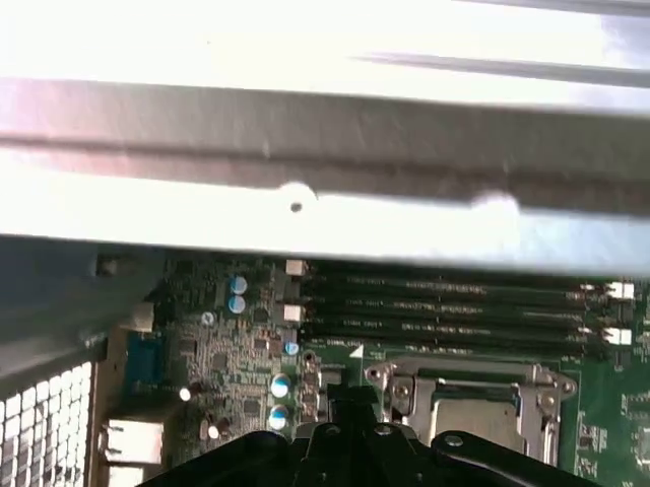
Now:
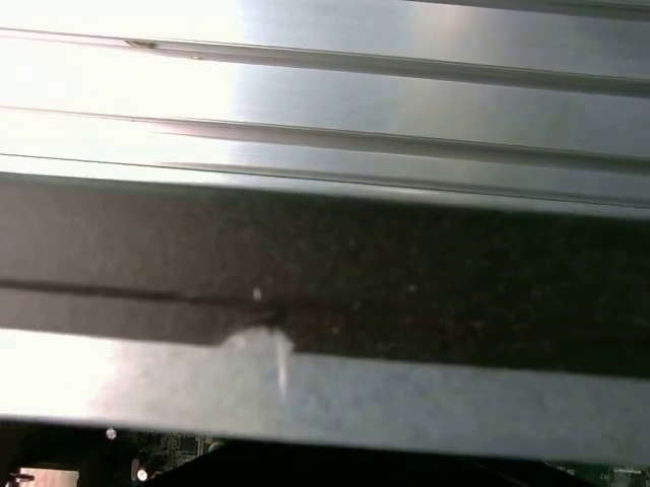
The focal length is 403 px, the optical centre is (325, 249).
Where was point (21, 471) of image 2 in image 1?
[113, 422]
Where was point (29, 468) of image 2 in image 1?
[120, 420]
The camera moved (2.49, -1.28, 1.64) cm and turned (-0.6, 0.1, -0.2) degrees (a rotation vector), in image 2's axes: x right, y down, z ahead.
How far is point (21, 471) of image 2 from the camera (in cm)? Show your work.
In image 1: (113, 422)
Lens distortion: small
Without the rotation = (113, 422) rotated by (0.6, -0.1, 0.2) degrees = (112, 416)
Disparity in x = 112 - 21 = 91 px
Pixels from centre = 112 - 325 = -213 px
Depth = (focal length * move right - pixels from centre * move ahead) / disparity = (403 * 2.49 - (-213) * 1.64) / 91 = (1003.47 - (-349.32)) / 91 = 1352.79 / 91 = 14.9 cm
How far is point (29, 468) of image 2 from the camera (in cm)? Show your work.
In image 1: (120, 420)
Lens distortion: small
Without the rotation = (120, 420) rotated by (0.6, -0.1, 0.2) degrees = (119, 414)
Disparity in x = 119 - 29 = 90 px
Pixels from centre = 119 - 325 = -206 px
Depth = (focal length * move right - pixels from centre * move ahead) / disparity = (403 * 2.49 - (-206) * 1.64) / 90 = (1003.47 - (-337.84)) / 90 = 1341.31 / 90 = 14.9 cm
